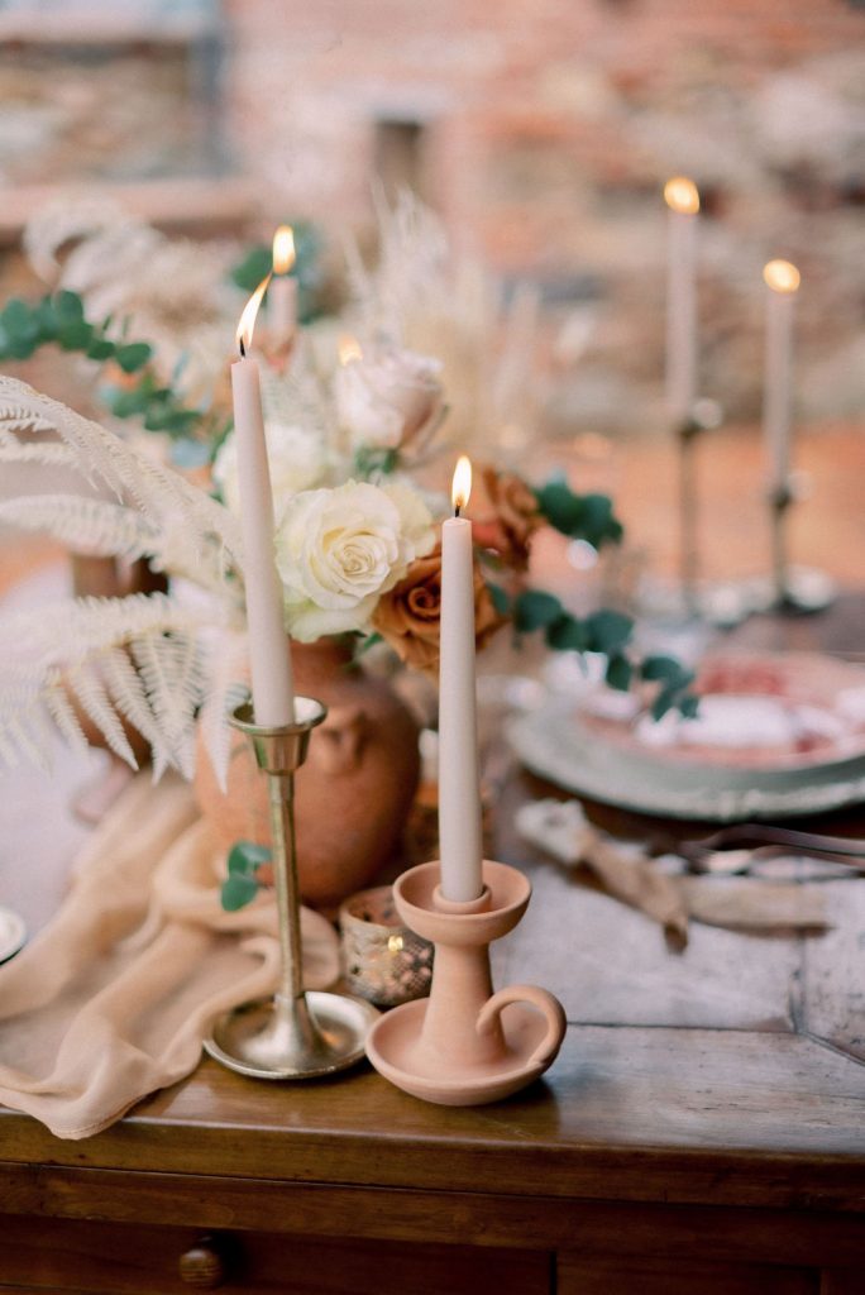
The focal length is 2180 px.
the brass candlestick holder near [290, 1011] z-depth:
1.3 m.
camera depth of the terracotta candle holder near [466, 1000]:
1.2 m.
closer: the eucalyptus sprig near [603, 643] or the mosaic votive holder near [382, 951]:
The mosaic votive holder.
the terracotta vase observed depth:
1.4 m.
